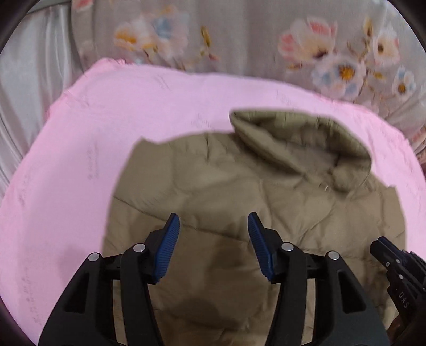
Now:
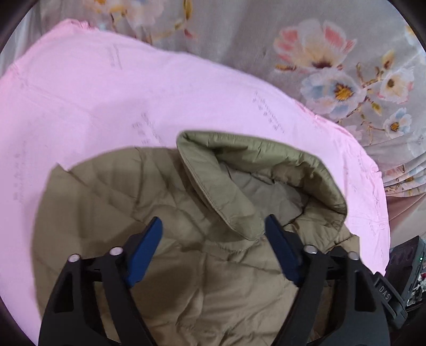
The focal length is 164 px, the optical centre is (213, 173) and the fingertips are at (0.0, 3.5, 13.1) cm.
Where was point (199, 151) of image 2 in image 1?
[245, 122]
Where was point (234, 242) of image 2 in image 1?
[284, 177]
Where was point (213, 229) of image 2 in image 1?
[265, 171]
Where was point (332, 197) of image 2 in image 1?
[352, 145]
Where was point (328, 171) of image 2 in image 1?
[343, 127]
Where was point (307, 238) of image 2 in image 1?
[342, 181]
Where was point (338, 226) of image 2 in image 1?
[367, 169]
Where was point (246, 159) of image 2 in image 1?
[278, 126]
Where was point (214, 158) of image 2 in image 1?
[256, 127]
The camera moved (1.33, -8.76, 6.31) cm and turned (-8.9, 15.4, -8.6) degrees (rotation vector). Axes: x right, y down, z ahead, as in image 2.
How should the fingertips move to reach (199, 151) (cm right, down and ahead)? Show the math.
Same point in image 1: (245, 122)
Lens distortion: small
With the camera's turn undone = (245, 122) rotated by (8.9, -15.4, 8.6) degrees = (211, 96)
Shift in y = 96 - 151 = -55 px
Pixels from centre = 96 - 173 = -77 px
Depth = (focal length * move down - pixels from centre * move ahead) / shift = (164 * (-8.76) - (-77) * 6.31) / (-55) = (-1436.64 - (-485.87)) / (-55) = -950.77 / (-55) = 17.3 cm
Right of the camera = (x - centre x) * depth / focal length = (199 - 213) * 17.3 / 164 = -1.5 cm
Down from the camera = (y - centre y) * depth / focal length = (151 - 173) * 17.3 / 164 = -2.3 cm
From the fingertips = (right, down, depth) - fingertips = (-1.5, -2.3, 17.3) - (0.0, 3.5, 13.1) = (-1.5, -5.8, 4.2) cm
Between the fingers? no
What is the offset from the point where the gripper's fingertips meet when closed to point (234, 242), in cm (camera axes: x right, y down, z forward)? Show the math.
Same point in image 1: (284, 177)
Lens distortion: small
With the camera's turn undone = (284, 177) rotated by (8.9, -15.4, 8.6) degrees = (237, 159)
Shift in y = 159 - 242 = -83 px
Pixels from centre = 159 - 173 = -14 px
Depth = (focal length * move down - pixels from centre * move ahead) / shift = (164 * (-8.76) - (-14) * 6.31) / (-83) = (-1436.64 - (-88.34)) / (-83) = -1348.3 / (-83) = 16.2 cm
Right of the camera: about 2.2 cm
Down from the camera: about 7.3 cm
From the fingertips = (right, down, depth) - fingertips = (2.2, 7.3, 16.2) - (0.0, 3.5, 13.1) = (2.2, 3.8, 3.1) cm
Between the fingers? no
